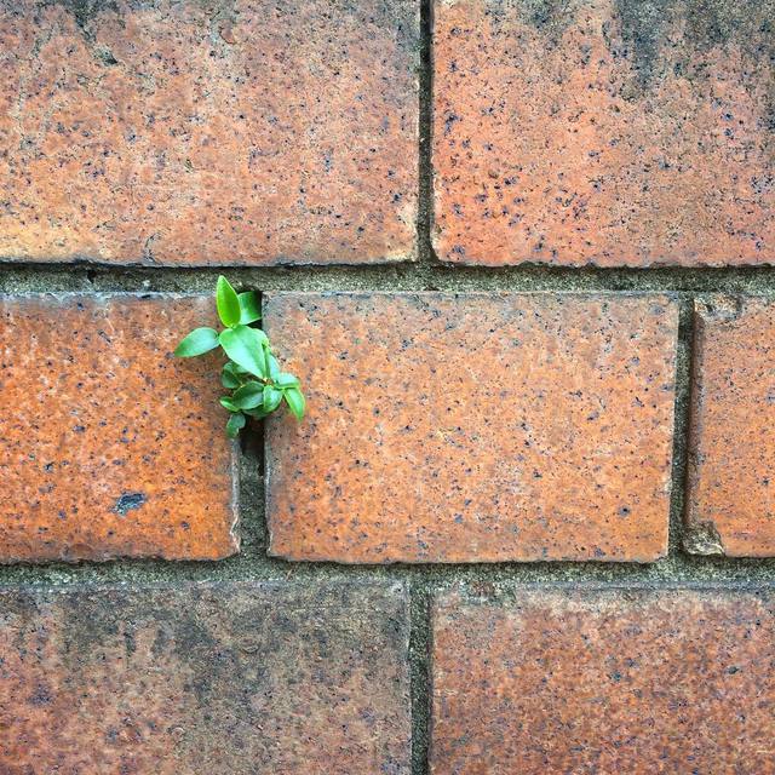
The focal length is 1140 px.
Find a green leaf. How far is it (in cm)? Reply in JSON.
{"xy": [227, 303], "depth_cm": 33.5}
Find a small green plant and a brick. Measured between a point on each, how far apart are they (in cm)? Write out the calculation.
Small green plant: pixel (245, 361), depth ≈ 33.2 cm
Brick: pixel (472, 428), depth ≈ 35.0 cm
Gap in the image plane ≈ 7.0 cm
Depth gap = 35.0 - 33.2 = 1.8 cm
Distance = √(gap in the image plane² + depth gap²) = √(7.0² + 1.8²) = 7.2 cm
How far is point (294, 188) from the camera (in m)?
0.34
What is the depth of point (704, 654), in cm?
36.0
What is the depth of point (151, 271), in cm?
34.8
